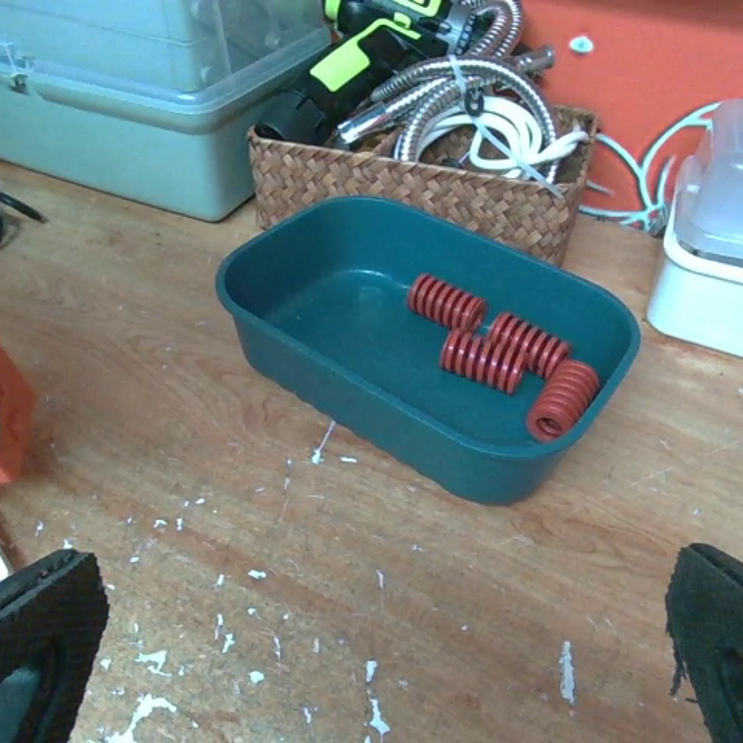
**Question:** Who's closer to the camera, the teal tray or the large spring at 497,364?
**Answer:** The large spring.

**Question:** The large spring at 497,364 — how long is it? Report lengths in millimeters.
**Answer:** 52 mm.

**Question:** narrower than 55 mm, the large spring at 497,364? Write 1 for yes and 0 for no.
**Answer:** 1

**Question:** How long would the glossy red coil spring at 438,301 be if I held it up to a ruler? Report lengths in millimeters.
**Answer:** 56 mm.

